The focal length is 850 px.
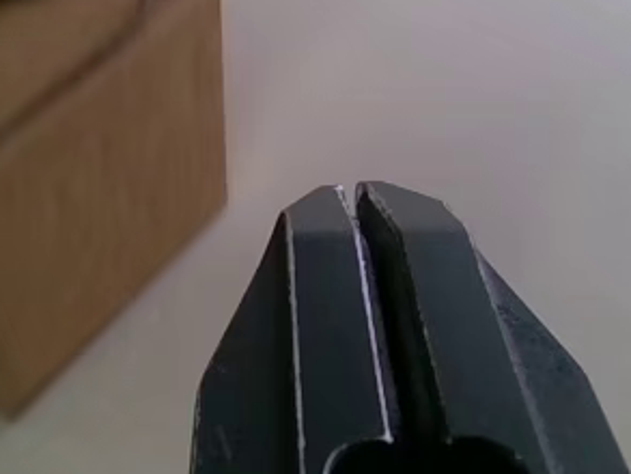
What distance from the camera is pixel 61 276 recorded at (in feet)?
0.509

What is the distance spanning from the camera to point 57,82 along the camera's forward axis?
13.1 cm

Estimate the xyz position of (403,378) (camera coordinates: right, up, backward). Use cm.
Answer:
(0.7, -1.1, -6.7)

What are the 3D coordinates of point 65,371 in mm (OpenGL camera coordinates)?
(-51, -27, -173)

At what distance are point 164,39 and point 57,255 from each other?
0.141 ft

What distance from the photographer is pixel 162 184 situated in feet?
0.553

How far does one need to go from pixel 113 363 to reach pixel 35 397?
16mm

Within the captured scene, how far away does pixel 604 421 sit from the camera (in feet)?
0.218

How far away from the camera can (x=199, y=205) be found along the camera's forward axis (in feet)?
0.610

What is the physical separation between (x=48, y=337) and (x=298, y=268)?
0.102m

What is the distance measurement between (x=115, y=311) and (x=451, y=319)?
12.3cm

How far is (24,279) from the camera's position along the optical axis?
0.481ft

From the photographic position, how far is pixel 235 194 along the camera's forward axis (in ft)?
0.651

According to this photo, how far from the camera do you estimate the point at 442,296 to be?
0.232ft

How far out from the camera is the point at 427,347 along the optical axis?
0.218ft

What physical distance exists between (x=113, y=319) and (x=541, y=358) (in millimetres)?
127

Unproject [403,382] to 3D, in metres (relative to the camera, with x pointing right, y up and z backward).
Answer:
(0.007, -0.011, -0.067)
